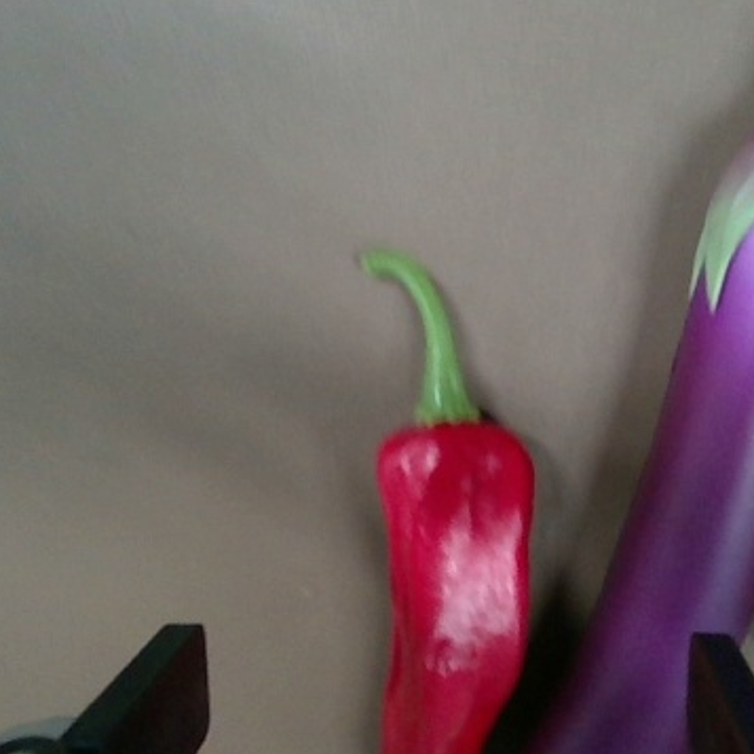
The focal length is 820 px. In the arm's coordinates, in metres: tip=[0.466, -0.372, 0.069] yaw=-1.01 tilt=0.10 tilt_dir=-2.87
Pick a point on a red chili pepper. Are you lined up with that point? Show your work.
Red chili pepper: pixel (455, 476)
Where the gripper would land: (465, 584)
Gap right in the picture ≈ -0.002 m
Gap up in the picture ≈ 0.027 m
Picture right, in the arm's axes = (cos(yaw), sin(yaw)) = (cos(-1.01), sin(-1.01)) = (0.532, -0.847)
Picture up, in the arm's axes = (-sin(yaw), cos(yaw)) = (0.847, 0.532)
Move = gap right * picture right + gap up * picture up = -0.002 * (0.532, -0.847) + 0.027 * (0.847, 0.532) = (0.022, 0.016) m
Target = tip + move = (0.466, -0.372) + (0.022, 0.016) = (0.488, -0.356) m
Distance to move = sqrt(0.022^2 + 0.016^2) = 0.027 m
Lined up (within 0.02 m)? 0.027 >= 0.02, so no
